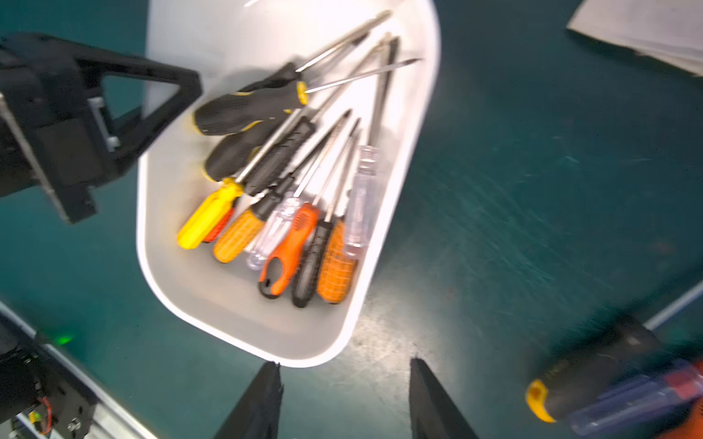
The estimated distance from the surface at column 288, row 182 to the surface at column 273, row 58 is 8.8 centimetres.
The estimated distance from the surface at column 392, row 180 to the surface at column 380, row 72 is 8.4 centimetres.
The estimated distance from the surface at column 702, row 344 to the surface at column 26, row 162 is 39.2 centimetres.
